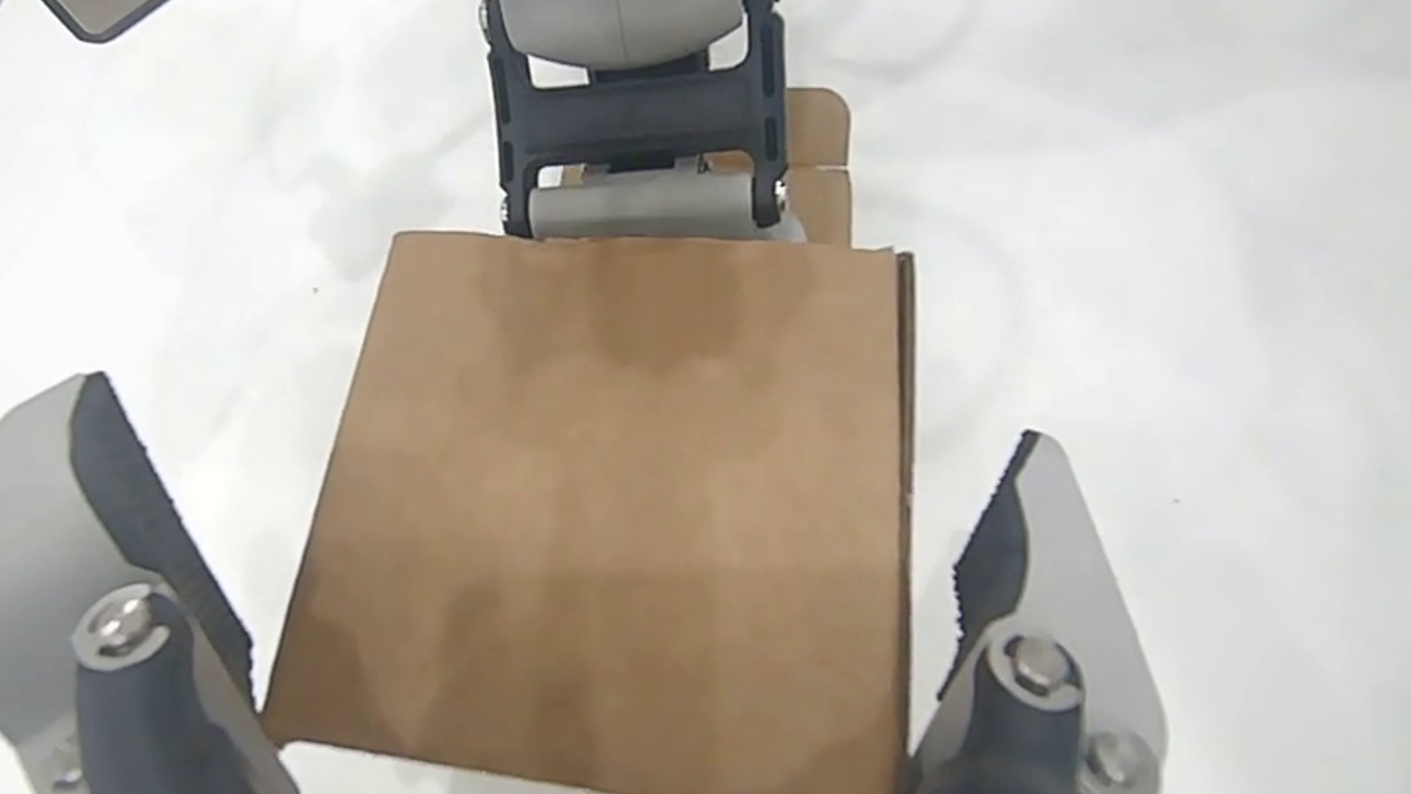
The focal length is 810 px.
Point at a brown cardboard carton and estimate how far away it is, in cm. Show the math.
Location: (613, 595)
Edge pixels: (334, 449), (908, 545)
Size in pixels = √((908 − 334)² + (545 − 449)²) = 582 px
Real size ≈ 7.8 cm
Depth = focal length × real size / size in pixels = 810 × 7.8 / 582 = 10.9 cm
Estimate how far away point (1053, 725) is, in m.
0.078
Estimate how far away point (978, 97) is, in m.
0.227
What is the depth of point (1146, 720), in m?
0.085
